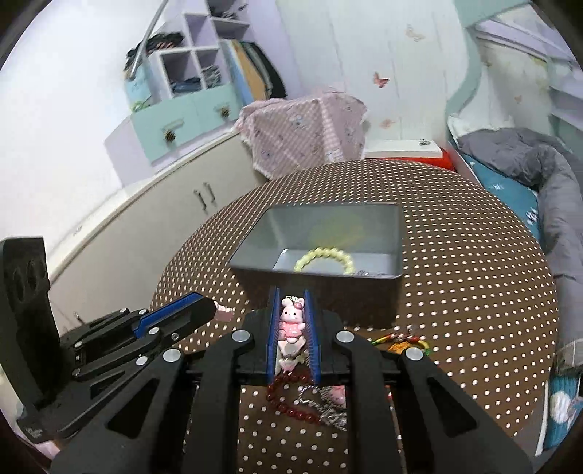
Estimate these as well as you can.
Distance of the pink bunny charm located at (292, 321) relative to the pink checked cover located at (302, 131)? No need to be exact. Answer: Roughly 1088 mm in a straight line.
The pink checked cover located at (302, 131) — depth? No need to be exact. Answer: I'd estimate 1039 mm.
Give me the depth of the tin located at (328, 277). No need to be exact. Answer: About 151 mm.
Give the 3D distance separating the tin located at (328, 277) and the surface at (216, 265). No need to be exact. Answer: Approximately 199 mm.
